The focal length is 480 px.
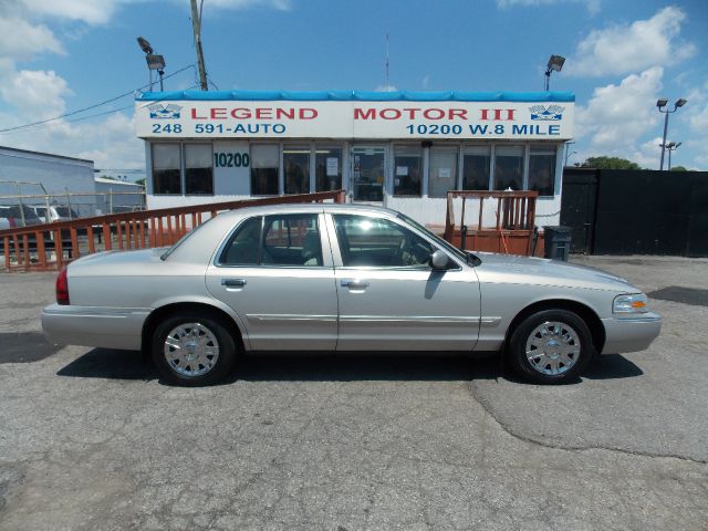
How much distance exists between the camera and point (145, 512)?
2555 mm

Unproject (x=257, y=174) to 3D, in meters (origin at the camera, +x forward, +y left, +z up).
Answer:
(13.66, 2.78, 2.62)

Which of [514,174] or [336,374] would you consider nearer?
[336,374]

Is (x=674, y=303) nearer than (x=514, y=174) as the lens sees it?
Yes

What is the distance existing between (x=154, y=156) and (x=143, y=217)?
4532 millimetres

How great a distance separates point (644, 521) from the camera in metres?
2.51

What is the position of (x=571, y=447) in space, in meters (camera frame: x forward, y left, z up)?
(3.22, -1.47, -1.23)

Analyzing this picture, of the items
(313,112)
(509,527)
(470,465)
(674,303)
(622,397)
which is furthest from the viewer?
(313,112)

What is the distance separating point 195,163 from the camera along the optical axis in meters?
13.7

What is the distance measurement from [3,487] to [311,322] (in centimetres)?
227

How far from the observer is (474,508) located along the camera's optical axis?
260 cm

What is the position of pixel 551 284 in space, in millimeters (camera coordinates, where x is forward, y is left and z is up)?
(4105, -1704, -167)

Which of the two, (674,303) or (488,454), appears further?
(674,303)

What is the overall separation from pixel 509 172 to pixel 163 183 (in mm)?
9931

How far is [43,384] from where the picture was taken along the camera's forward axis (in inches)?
168

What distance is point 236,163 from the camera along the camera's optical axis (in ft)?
44.6

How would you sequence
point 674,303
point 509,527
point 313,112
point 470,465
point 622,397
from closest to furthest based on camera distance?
1. point 509,527
2. point 470,465
3. point 622,397
4. point 674,303
5. point 313,112

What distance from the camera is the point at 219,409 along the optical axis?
3738 mm

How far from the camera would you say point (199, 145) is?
536 inches

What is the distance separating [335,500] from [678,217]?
14.5 meters

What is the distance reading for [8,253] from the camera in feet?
33.7

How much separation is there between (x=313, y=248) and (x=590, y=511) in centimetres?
273

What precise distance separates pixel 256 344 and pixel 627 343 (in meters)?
3.29
